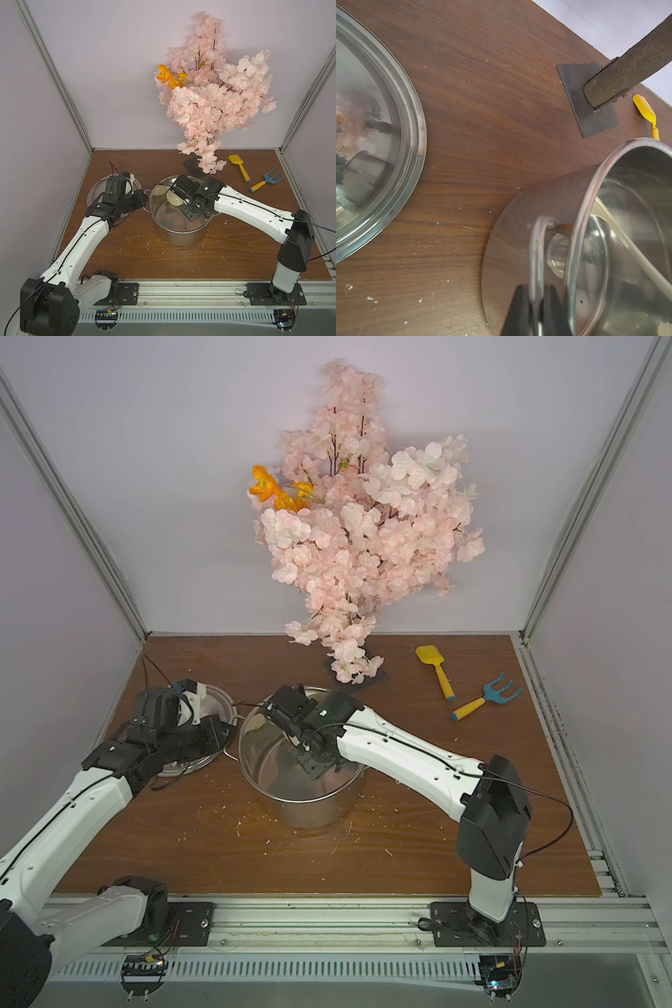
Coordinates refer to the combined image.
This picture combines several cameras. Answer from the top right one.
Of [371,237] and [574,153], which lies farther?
[574,153]

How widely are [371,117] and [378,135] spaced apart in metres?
0.018

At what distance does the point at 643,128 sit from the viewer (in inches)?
20.05

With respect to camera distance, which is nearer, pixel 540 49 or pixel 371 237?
pixel 371 237

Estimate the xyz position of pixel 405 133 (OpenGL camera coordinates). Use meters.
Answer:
(-0.108, 0.036, -0.237)

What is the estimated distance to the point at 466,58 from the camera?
0.301 m

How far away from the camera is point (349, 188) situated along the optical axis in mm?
207

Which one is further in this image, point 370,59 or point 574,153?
point 574,153

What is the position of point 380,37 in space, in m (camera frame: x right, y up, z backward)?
(-0.141, 0.142, -0.254)

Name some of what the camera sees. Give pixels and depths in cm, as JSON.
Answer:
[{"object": "dark square metal base plate", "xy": [597, 121], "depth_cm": 39.8}]

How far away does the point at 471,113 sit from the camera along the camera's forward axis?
283mm

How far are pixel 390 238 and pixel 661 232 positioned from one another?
1.096ft

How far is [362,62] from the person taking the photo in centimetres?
23.4

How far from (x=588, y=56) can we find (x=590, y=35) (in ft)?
0.156

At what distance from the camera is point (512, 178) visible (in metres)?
0.287

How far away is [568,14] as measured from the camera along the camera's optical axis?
41.3 centimetres

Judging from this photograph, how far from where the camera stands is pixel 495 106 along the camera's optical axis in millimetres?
302

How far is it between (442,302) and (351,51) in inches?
10.67
